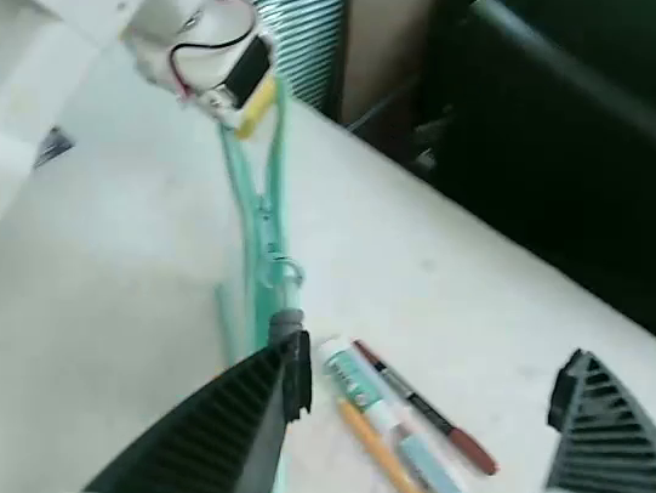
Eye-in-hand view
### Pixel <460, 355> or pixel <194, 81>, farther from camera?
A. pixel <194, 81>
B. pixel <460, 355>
B

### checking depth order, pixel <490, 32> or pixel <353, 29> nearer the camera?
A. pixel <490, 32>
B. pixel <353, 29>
A

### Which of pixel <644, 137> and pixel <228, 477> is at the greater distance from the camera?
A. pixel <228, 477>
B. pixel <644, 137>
B

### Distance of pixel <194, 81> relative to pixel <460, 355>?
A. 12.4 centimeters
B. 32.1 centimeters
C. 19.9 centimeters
B

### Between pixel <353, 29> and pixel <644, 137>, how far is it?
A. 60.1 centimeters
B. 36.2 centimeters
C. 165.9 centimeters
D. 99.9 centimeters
D

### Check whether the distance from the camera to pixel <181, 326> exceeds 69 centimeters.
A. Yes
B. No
B

